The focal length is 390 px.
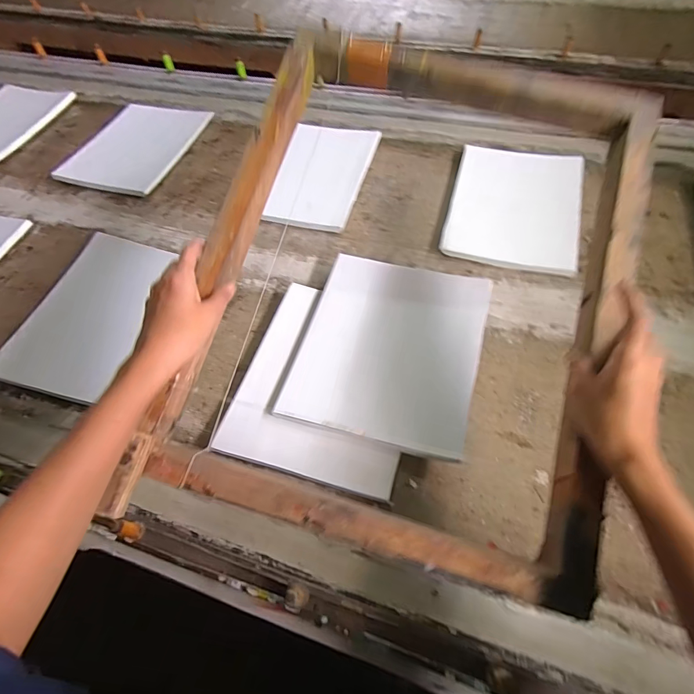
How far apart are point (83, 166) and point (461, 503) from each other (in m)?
0.93

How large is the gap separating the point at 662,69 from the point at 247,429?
4.016 feet

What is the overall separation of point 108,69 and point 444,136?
32.91 inches

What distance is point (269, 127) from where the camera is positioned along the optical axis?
16.32 inches

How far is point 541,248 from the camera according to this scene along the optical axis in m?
0.60

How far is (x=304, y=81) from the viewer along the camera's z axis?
450mm

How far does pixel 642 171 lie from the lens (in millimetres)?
392

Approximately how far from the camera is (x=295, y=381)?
0.51 m

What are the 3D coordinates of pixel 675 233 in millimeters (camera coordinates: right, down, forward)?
(511, -176, 613)

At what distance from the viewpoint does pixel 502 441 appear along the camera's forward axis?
475 millimetres

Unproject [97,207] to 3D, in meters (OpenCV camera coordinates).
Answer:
(-0.472, -0.264, 0.746)

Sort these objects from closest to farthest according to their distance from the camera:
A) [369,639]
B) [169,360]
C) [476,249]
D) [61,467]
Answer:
[61,467], [169,360], [369,639], [476,249]

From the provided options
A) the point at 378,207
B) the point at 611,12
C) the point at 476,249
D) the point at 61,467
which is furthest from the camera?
the point at 611,12

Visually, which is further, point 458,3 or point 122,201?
point 458,3

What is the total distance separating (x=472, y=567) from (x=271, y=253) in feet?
1.74

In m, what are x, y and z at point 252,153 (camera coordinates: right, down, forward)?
(-0.098, -0.200, 0.409)

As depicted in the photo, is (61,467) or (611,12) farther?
(611,12)

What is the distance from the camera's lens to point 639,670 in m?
0.36

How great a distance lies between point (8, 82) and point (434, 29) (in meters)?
1.15

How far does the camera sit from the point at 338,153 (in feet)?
2.40

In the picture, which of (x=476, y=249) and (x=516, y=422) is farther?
(x=476, y=249)

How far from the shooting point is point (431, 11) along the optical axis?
1.22m

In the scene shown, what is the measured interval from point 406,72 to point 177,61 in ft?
3.95
